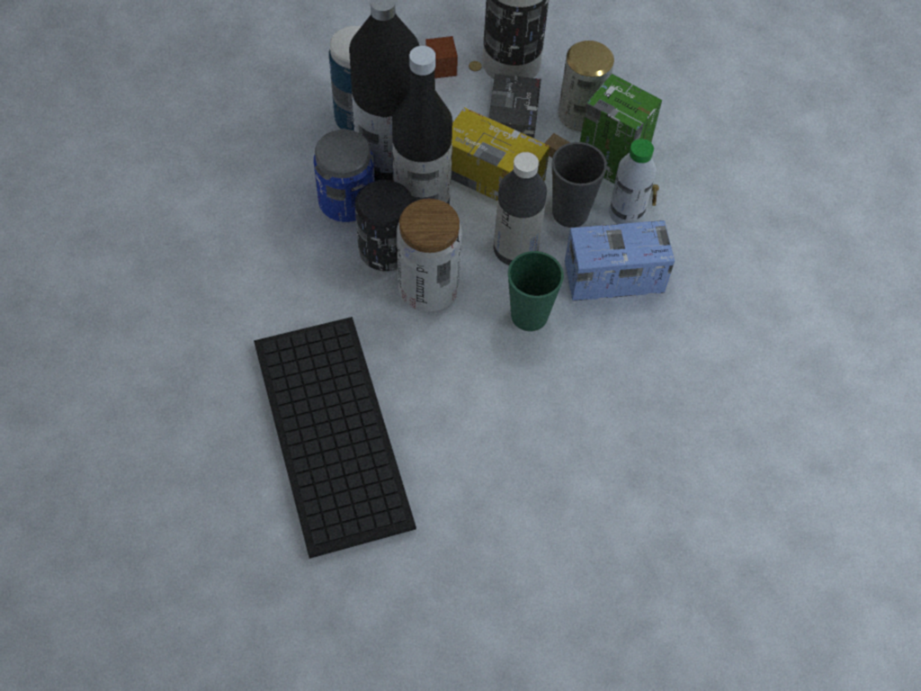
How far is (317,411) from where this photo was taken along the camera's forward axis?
1.51 metres

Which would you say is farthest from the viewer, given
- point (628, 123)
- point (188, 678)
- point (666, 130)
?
point (666, 130)

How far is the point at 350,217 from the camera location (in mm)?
1661

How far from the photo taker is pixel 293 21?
1.86 metres

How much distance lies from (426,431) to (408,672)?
0.984 feet

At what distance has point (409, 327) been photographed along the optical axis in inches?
62.87

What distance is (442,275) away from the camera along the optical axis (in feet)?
5.04

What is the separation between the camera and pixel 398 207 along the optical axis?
5.106ft

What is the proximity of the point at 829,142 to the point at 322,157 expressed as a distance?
0.74 m

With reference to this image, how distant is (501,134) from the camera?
1.67 meters

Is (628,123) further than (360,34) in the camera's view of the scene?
Yes

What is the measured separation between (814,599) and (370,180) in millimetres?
765

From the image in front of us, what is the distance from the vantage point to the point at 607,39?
1.86 meters

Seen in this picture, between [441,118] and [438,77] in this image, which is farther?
[438,77]

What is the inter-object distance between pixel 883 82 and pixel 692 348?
569 millimetres

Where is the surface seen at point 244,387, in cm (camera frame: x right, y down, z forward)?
(-27.3, 5.3, 154.6)

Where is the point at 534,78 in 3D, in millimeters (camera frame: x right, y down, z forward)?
(108, -387, 1782)
